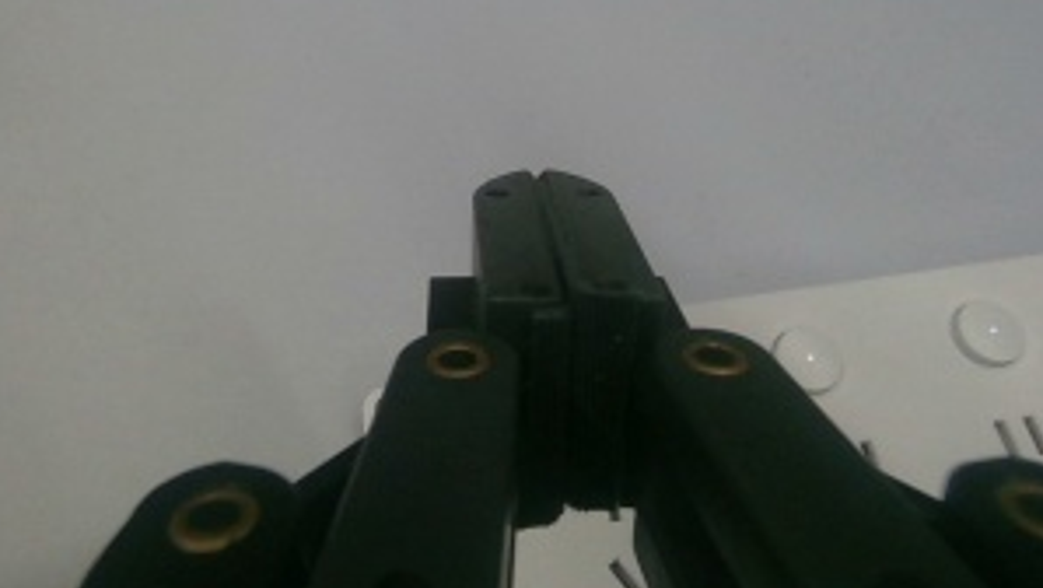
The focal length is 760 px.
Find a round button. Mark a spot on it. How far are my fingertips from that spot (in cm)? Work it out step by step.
Where the fingertips would meet: pixel (513, 229), depth ~ 11.2 cm
Round button: pixel (988, 330), depth ~ 16.5 cm
Forward = object depth - fingertip depth = 16.5 - 11.2 = 5.3 cm
Right of the fingertips ~ 10.8 cm
Down from the fingertips ~ 2.5 cm
Total distance = sqrt(forward**2 + right**2 + down**2) = sqrt(5.3**2 + 10.8**2 + 2.5**2) = 12.3 cm
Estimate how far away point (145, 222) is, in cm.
21.9
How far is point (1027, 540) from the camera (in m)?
0.053
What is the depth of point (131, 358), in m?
0.199
